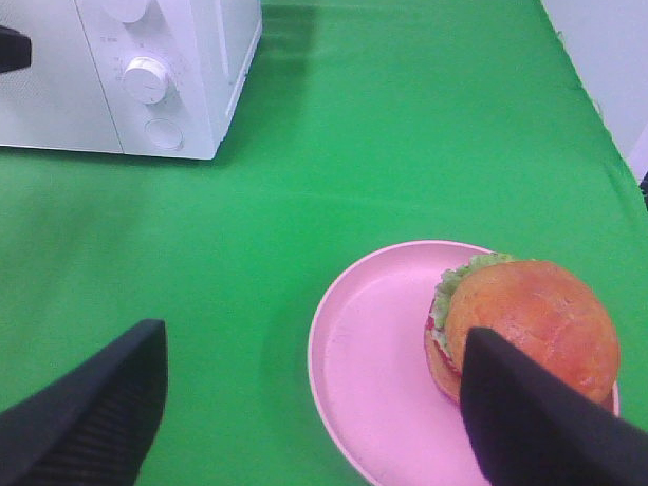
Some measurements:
**What depth does the camera see the burger @ 526,324 at?**
29.2 cm

**camera distance: point 200,317 less than point 88,408?**
No

**Give me the range from the camera to the round pink plate @ 373,358.**
39.0 cm

**Determine whether point 609,340 is located at a distance greater than 42 cm from the camera.**
No

**What depth does the camera see point 216,398 at?**
37.5 cm

**Which is closer to where the photo was taken from, point 49,452 or point 298,320?**
Point 49,452

**Estimate the distance from the camera to point 426,288.**
43.1 cm

